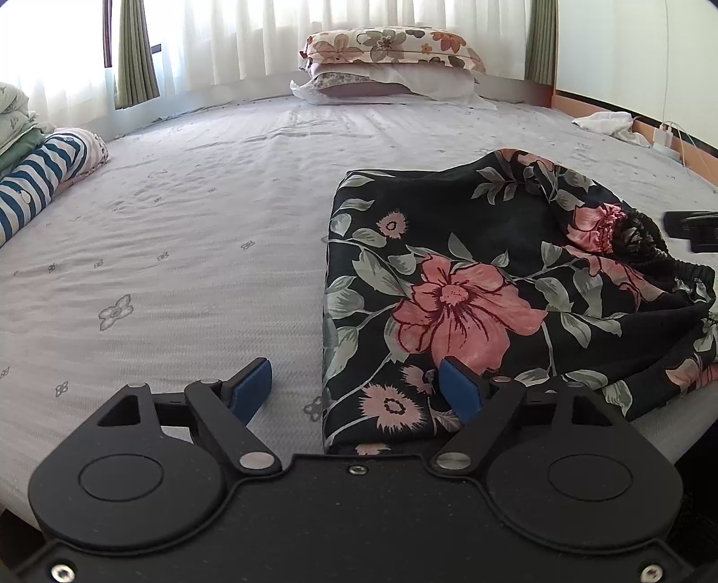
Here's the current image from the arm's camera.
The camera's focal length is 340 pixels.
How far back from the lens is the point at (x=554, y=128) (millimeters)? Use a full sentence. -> The distance between the lens and the point at (x=554, y=128) is 910 millimeters.
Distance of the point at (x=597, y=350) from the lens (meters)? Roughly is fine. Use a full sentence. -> The point at (x=597, y=350) is at a depth of 0.15 meters.
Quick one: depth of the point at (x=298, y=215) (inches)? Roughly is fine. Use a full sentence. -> From the lens, the point at (x=298, y=215) is about 13 inches away.
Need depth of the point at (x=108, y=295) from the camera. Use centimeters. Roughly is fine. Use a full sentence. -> Along the camera's viewing axis, the point at (x=108, y=295) is 23 centimeters out.
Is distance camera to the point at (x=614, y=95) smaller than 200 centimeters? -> Yes
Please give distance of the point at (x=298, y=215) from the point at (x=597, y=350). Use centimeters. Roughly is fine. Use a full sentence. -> The distance from the point at (x=298, y=215) to the point at (x=597, y=350) is 28 centimeters.
